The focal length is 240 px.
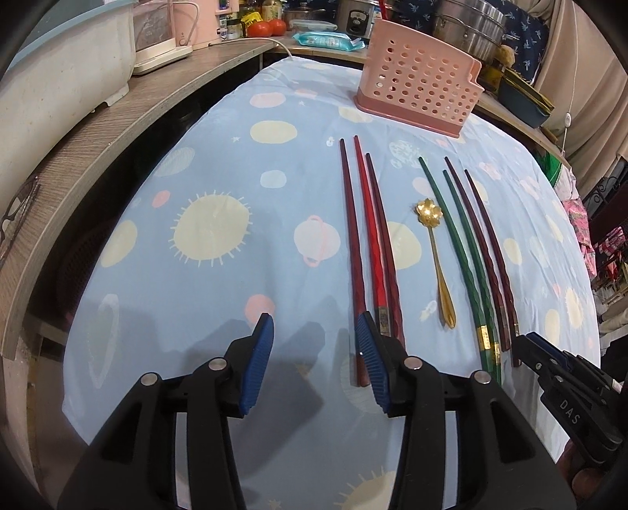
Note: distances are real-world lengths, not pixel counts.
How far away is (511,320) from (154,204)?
1.112 feet

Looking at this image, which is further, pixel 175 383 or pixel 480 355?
pixel 480 355

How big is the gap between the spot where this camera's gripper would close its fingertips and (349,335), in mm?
32

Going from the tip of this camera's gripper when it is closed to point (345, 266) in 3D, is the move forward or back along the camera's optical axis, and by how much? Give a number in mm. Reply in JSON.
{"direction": "forward", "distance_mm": 40}

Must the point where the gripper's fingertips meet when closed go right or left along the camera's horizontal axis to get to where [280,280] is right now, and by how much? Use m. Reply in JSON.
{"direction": "left", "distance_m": 0.022}

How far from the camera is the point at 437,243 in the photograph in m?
0.193

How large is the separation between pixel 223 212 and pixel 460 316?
0.672ft

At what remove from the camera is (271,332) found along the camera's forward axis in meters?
0.114

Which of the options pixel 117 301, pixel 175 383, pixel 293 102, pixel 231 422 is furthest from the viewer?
pixel 293 102

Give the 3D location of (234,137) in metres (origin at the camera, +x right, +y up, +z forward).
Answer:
(-0.088, 0.127, 0.231)

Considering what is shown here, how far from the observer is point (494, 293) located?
17.2 cm

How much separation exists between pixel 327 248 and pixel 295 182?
0.234 ft

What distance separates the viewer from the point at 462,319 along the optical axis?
0.158 meters

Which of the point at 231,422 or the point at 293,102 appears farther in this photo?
the point at 293,102

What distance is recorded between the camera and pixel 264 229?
17.8 centimetres

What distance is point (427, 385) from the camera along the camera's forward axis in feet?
0.210

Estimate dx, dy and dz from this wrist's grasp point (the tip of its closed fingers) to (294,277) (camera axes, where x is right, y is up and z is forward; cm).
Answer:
(-1.3, 1.9, 3.1)

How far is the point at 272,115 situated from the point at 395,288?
24.5 centimetres

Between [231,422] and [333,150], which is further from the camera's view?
[333,150]

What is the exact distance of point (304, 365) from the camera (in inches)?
5.25

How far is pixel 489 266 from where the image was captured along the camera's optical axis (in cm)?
18.4

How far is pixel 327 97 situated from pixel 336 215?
0.751 ft

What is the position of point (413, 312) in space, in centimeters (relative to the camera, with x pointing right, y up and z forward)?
(7.0, -4.1, 15.8)

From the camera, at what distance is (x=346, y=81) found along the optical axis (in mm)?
360

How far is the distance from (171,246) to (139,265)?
0.031 metres

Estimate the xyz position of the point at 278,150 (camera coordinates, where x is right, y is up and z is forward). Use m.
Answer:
(-0.036, 0.105, 0.226)

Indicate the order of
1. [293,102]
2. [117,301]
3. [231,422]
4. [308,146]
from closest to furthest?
1. [231,422]
2. [117,301]
3. [308,146]
4. [293,102]
